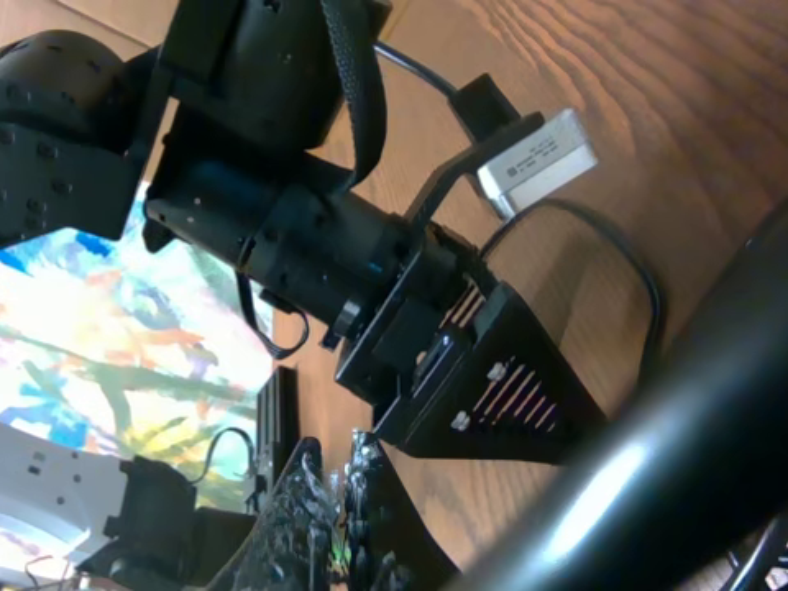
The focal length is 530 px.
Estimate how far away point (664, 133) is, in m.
0.267
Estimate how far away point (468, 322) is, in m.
0.182
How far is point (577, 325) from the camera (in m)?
0.275
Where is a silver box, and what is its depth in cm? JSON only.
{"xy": [537, 156], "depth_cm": 19.8}
